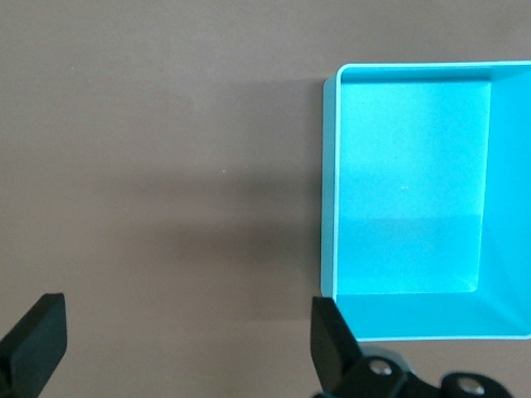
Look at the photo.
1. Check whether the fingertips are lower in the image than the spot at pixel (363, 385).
No
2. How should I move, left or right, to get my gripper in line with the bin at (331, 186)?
Right
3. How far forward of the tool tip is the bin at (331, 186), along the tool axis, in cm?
33.8 centimetres
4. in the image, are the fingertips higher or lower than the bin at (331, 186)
Lower
